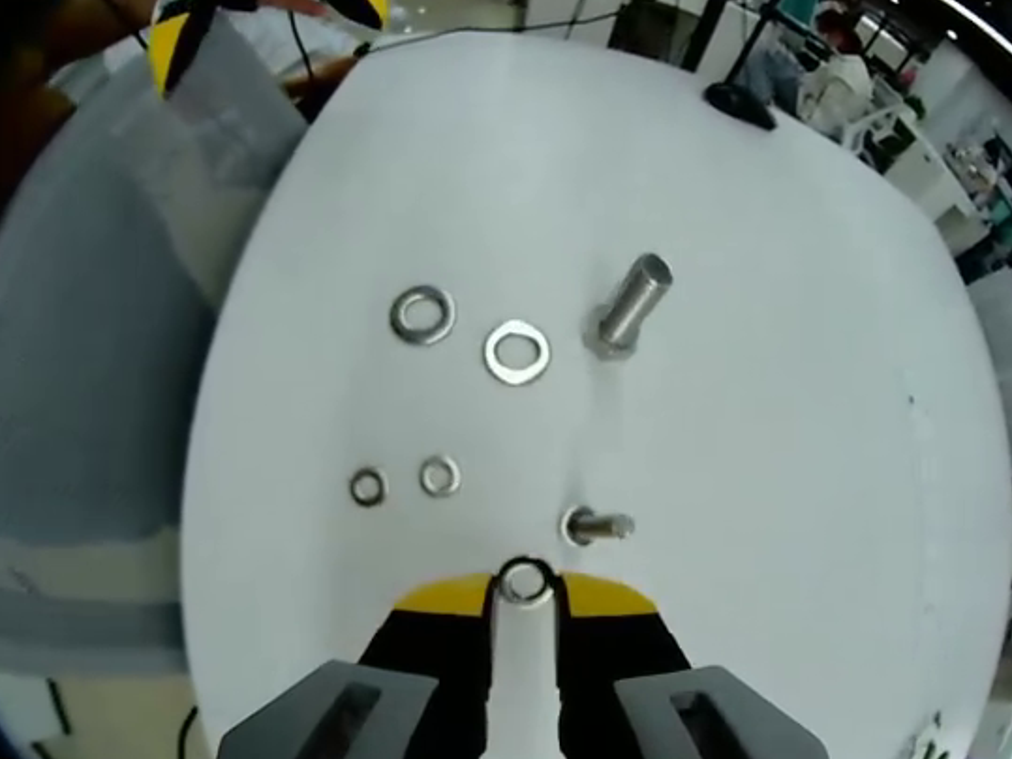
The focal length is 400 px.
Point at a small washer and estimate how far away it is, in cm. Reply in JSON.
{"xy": [421, 294], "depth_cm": 21.5}
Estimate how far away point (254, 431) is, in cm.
18.3
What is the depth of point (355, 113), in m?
0.271
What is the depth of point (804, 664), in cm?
16.9
